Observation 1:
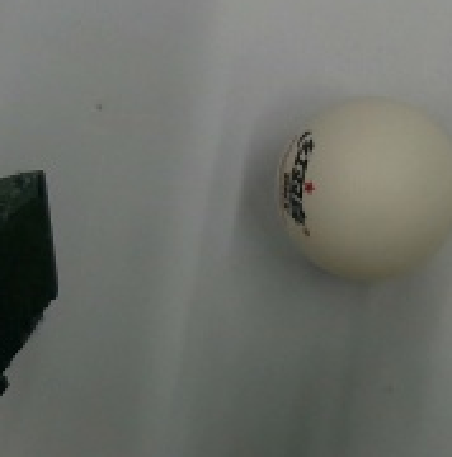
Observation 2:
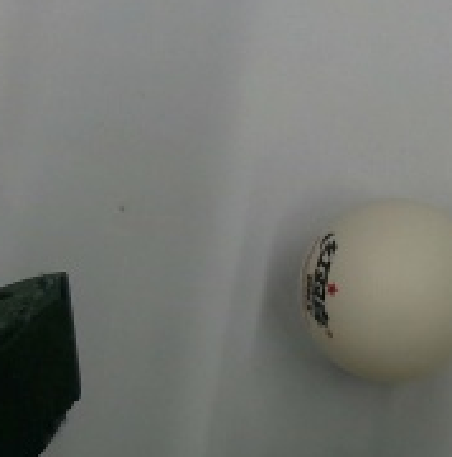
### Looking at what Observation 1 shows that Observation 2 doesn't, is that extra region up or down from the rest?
down

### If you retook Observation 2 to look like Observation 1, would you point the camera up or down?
down

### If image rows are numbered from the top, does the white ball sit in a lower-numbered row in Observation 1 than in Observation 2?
yes

